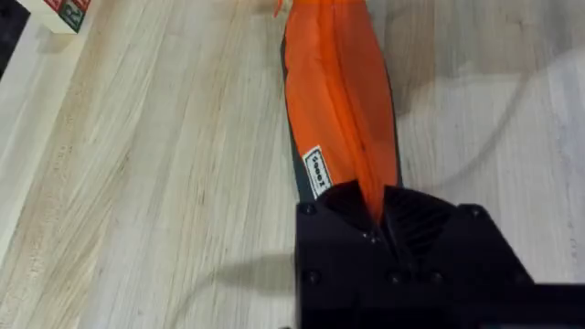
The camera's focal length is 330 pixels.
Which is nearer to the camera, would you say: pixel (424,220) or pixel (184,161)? It's pixel (424,220).
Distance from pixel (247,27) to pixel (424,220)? Somewhere around 28.1 cm.
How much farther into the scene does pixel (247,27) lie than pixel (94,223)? It's 4.9 cm farther away.
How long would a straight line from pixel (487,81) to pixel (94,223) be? Somewhere around 37.2 cm.
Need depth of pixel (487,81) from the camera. It's about 29.3 cm away.
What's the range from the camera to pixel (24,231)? The depth is 30.6 cm.
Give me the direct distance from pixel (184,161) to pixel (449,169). Straight line: 23.1 cm.
